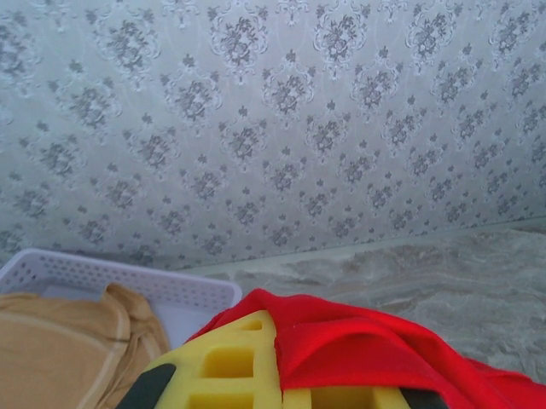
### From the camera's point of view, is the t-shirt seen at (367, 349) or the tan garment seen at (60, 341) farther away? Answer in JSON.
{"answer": "tan garment"}

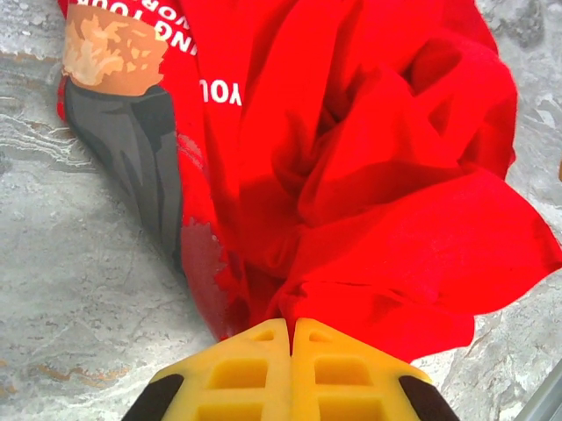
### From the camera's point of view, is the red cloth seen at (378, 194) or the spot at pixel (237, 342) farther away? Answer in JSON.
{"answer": "red cloth seen at (378, 194)"}

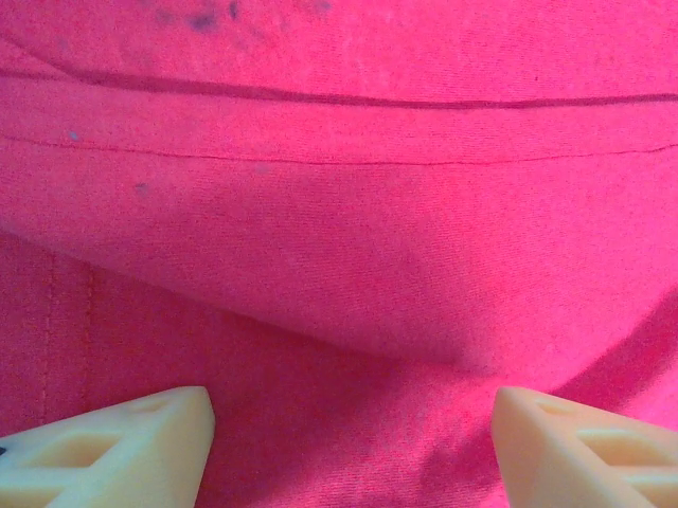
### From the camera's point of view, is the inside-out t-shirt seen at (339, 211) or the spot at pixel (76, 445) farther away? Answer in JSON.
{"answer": "inside-out t-shirt seen at (339, 211)"}

